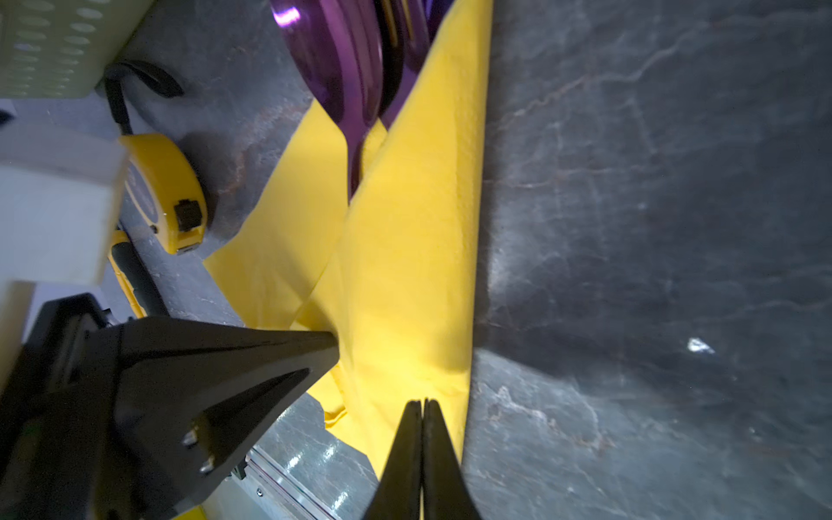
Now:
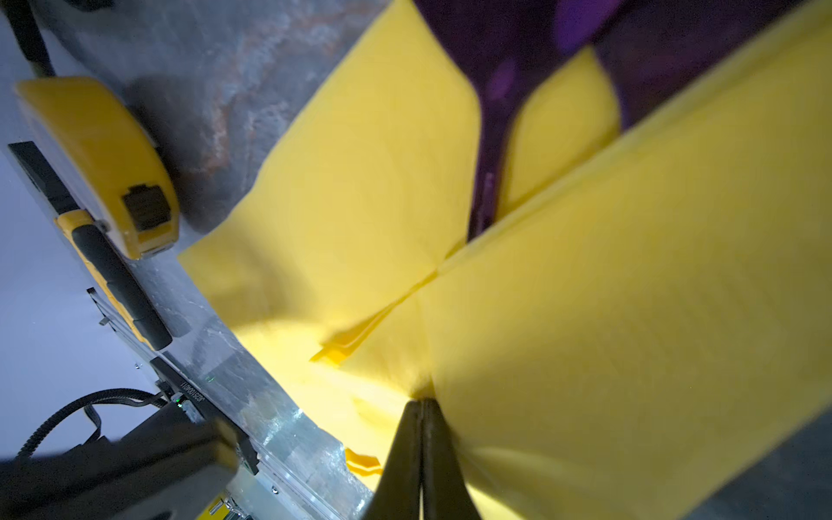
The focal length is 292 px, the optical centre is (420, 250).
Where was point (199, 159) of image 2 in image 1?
[224, 183]
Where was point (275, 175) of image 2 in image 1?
[271, 189]
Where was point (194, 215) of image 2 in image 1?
[216, 223]
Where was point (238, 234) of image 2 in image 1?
[248, 237]
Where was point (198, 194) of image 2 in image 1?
[220, 208]
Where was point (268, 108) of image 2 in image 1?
[269, 152]
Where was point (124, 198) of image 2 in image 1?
[175, 207]
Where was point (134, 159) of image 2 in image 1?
[184, 182]
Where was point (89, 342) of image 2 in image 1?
hidden
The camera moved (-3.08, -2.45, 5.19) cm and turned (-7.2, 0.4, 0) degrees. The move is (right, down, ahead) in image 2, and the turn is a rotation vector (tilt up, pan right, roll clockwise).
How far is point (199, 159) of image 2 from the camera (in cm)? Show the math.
Match in image 1: (224, 183)
Lens distortion: small
Corrected for the turn = (224, 183) rotated by (7.2, -0.4, 0) degrees = (213, 143)
Disparity in y = 143 - 159 = -16 px
Pixels from centre = 143 - 250 = -107 px
Depth = (focal length · move down - pixels from centre · move ahead) / disparity = (292 · (-2.45) - (-107) · 5.19) / (-16) = (-715.4 - (-555.33)) / (-16) = -160.07 / (-16) = 10.0 cm
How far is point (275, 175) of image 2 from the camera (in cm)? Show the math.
Match in image 1: (271, 189)
Lens distortion: small
Corrected for the turn = (271, 189) rotated by (7.2, -0.4, 0) degrees = (263, 149)
Disparity in y = 149 - 175 = -26 px
Pixels from centre = 149 - 250 = -101 px
Depth = (focal length · move down - pixels from centre · move ahead) / disparity = (292 · (-2.45) - (-101) · 5.19) / (-26) = (-715.4 - (-524.19)) / (-26) = -191.21 / (-26) = 7.4 cm
